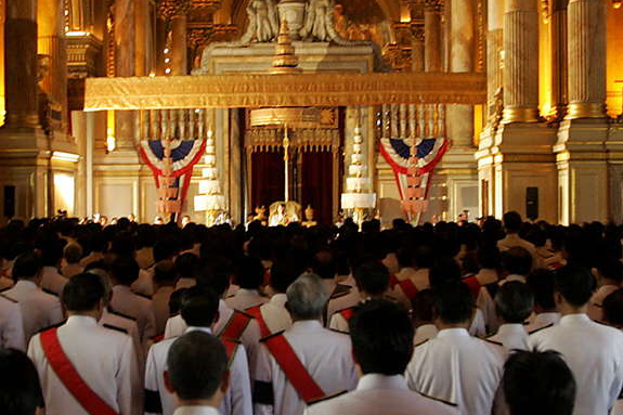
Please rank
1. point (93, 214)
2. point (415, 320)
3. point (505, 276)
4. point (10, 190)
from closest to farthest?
1. point (415, 320)
2. point (505, 276)
3. point (10, 190)
4. point (93, 214)

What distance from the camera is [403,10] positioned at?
152 feet

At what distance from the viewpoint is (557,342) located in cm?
501

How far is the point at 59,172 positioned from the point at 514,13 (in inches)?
371

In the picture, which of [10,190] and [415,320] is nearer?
[415,320]

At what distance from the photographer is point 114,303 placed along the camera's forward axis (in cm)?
727

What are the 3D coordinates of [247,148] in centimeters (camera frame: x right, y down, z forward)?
(-197, -180, 3151)

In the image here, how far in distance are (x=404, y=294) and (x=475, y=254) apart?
1842 millimetres

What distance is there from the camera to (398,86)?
21.1 m

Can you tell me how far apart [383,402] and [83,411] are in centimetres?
194

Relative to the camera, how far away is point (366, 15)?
5593 centimetres

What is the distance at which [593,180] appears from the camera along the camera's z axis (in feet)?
54.3

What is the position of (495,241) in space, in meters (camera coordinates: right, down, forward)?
(1.73, 0.32, 9.66)

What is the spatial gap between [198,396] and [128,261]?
13.1 feet

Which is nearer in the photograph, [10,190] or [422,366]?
[422,366]

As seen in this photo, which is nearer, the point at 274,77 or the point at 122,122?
the point at 274,77

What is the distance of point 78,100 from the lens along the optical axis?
92.5ft

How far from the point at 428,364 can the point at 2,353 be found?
7.35ft

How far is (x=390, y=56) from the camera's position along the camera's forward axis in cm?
5048

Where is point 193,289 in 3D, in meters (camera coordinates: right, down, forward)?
(-0.61, 0.42, 5.23)

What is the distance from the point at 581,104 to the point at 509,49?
6.58 ft

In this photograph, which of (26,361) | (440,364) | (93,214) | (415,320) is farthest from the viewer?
(93,214)

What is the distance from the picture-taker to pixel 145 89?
71.2 ft
